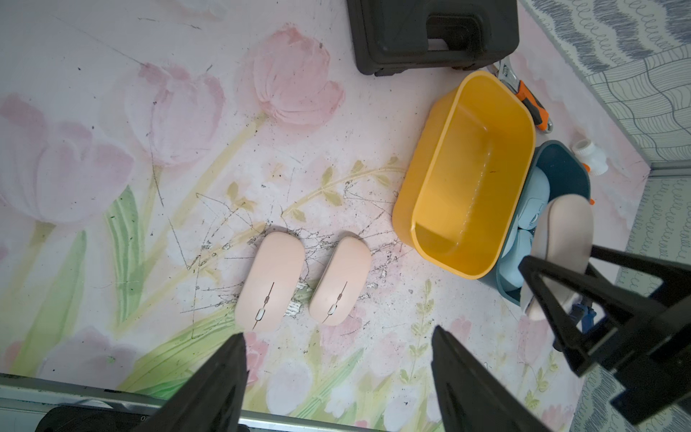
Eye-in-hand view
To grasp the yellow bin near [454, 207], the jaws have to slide right.
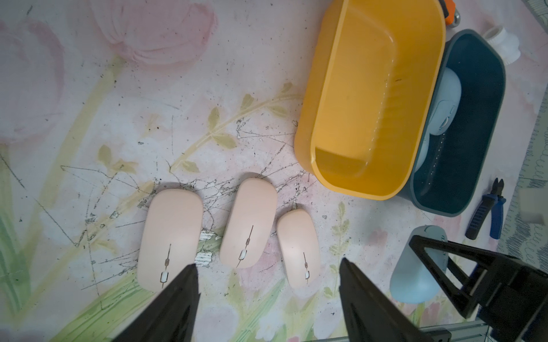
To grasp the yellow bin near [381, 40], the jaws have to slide right.
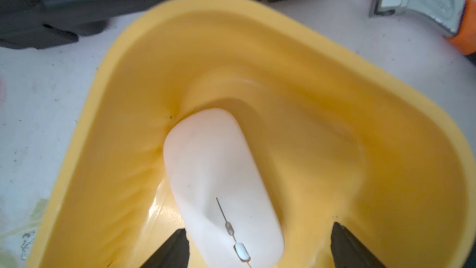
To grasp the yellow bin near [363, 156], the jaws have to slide right.
